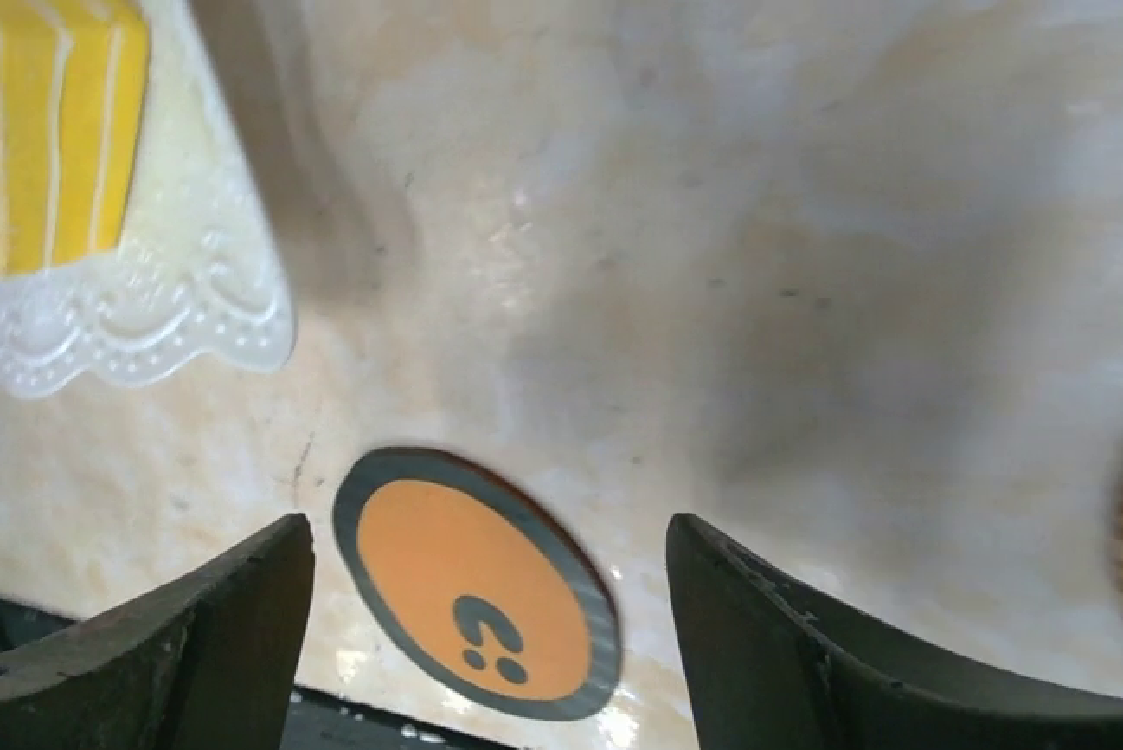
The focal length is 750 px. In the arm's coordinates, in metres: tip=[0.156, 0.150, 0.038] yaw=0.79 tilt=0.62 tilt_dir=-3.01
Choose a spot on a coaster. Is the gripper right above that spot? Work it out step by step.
Coaster: at (476, 581)
Where the gripper would land: (551, 459)
Offset right in the picture ≈ -0.021 m
Offset up in the picture ≈ -0.044 m
Picture right, in the arm's axes = (cos(yaw), sin(yaw)) = (cos(0.79), sin(0.79)) = (0.704, 0.710)
Picture up, in the arm's axes = (-sin(yaw), cos(yaw)) = (-0.710, 0.704)
Move = offset right × picture right + offset up × picture up = -0.021 × (0.704, 0.710) + (-0.044) × (-0.710, 0.704) = (0.016, -0.046) m
Target = tip + move = (0.156, 0.150) + (0.016, -0.046) = (0.172, 0.104) m
Distance to move = √(0.016² + (-0.046)²) = 0.049 m
Lined up (within 0.02 m)? 0.049 ≥ 0.02, so no
